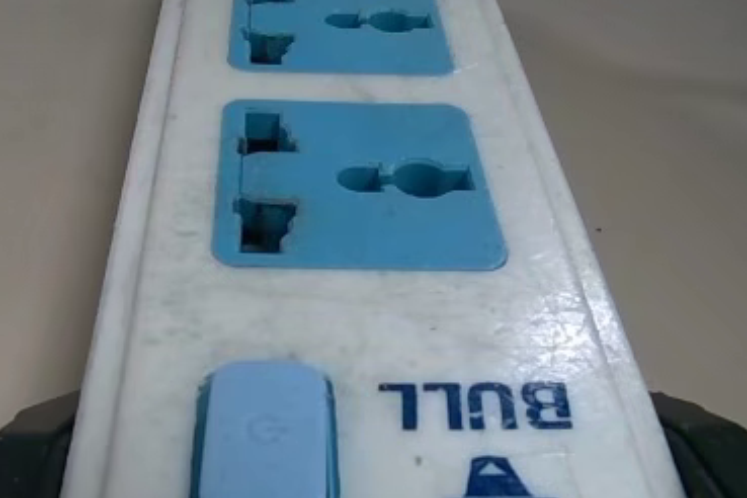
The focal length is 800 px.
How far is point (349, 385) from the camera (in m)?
0.08
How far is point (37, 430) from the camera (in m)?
0.08
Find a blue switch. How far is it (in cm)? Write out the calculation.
Pixel: (264, 488)
Opposite edges: (195, 459), (333, 459)
Size in pixels = 333 − 195 = 138 px
True size ≈ 1.2 cm
Distance = focal length × true size ÷ size in pixels = 800 × 1.2 ÷ 138 = 7.0 cm
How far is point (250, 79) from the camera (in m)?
0.11
